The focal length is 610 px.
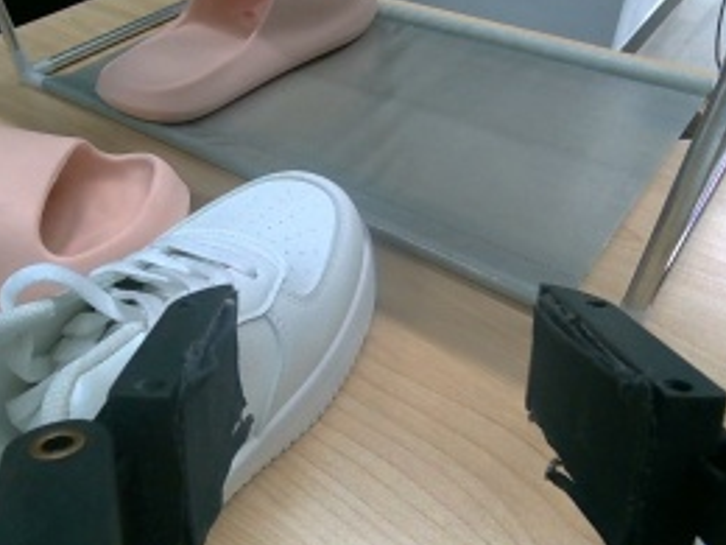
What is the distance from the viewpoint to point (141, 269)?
8.63 inches

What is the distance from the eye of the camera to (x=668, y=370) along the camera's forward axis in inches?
2.97

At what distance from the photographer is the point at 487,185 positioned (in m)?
0.365

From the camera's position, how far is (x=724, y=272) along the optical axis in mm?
312

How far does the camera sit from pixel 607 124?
409mm

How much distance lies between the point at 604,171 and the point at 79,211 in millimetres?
298

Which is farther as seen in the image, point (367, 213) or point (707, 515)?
point (367, 213)

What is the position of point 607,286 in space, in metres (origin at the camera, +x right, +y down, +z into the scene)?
(0.121, 0.007, 0.307)

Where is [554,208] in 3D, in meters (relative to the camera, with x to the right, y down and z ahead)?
(0.108, -0.036, 0.350)

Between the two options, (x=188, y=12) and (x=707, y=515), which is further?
(x=188, y=12)

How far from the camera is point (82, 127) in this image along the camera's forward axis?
16.94 inches

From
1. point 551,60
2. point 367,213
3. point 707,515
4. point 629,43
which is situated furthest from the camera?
point 629,43

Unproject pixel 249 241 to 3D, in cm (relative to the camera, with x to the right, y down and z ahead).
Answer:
(-4.5, -1.2, 23.9)

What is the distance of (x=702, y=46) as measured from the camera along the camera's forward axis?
1.935 metres

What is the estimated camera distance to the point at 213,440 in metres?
0.084

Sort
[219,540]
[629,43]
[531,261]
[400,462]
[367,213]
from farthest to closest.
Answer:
[629,43]
[367,213]
[531,261]
[400,462]
[219,540]

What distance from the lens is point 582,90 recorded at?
1.449 ft

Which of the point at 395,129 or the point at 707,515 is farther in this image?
the point at 395,129

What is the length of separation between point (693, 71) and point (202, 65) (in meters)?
0.351

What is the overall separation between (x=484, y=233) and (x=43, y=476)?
296mm

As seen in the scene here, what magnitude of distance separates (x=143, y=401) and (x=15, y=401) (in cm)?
14.2

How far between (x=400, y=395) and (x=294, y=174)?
0.112m

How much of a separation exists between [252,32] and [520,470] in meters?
0.382
